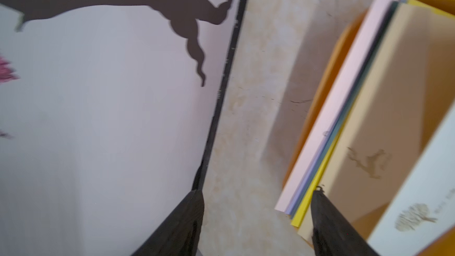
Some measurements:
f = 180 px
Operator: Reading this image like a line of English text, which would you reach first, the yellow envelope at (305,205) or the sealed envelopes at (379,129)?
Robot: the yellow envelope
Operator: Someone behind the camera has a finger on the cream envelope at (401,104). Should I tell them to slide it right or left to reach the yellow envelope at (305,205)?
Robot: left
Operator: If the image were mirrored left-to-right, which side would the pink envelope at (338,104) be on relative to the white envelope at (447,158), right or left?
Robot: right
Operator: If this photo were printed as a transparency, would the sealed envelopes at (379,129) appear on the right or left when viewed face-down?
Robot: left
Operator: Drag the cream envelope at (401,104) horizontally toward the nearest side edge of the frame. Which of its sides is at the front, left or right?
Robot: right
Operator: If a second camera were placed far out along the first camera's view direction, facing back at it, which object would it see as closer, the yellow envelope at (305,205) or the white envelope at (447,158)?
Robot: the yellow envelope
